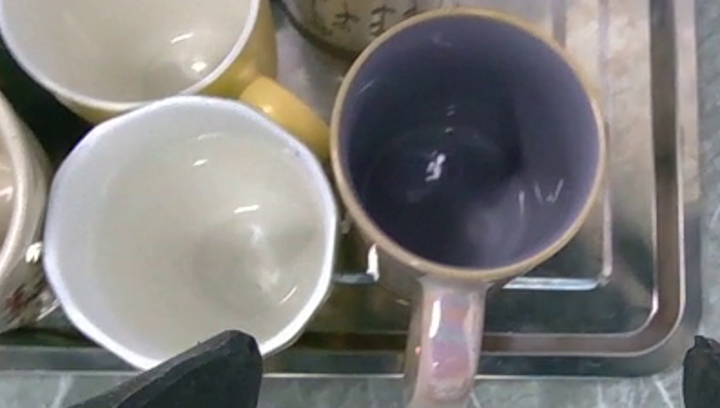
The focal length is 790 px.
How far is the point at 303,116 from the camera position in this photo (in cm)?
26.6

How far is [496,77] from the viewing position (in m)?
0.274

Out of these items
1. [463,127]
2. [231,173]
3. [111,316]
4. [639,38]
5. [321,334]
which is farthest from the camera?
[639,38]

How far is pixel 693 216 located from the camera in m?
0.343

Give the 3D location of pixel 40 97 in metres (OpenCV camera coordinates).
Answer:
(-0.112, -0.038, 0.308)

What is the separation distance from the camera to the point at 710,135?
362mm

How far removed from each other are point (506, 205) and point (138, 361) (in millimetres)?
178

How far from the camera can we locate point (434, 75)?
0.278 m

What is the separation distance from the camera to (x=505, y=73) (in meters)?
0.270

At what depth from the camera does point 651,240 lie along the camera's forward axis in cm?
35.0

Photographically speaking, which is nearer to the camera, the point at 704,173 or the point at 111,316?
the point at 111,316

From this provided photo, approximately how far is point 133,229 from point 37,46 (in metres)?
0.063

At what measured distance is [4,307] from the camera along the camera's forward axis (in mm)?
243

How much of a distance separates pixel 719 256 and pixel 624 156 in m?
0.066

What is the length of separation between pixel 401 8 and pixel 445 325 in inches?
5.51

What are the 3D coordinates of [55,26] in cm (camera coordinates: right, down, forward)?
(-9.6, -5.7, 27.8)

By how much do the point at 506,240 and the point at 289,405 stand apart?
0.389 ft

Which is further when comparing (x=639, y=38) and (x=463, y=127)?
(x=639, y=38)

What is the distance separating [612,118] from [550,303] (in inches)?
3.71

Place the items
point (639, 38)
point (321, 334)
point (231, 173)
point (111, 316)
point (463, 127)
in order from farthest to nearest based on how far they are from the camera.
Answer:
point (639, 38) > point (321, 334) > point (463, 127) > point (231, 173) > point (111, 316)

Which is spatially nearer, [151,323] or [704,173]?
[151,323]

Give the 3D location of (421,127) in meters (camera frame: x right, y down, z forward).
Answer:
(0.026, -0.031, 0.324)

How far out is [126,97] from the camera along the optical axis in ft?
1.067
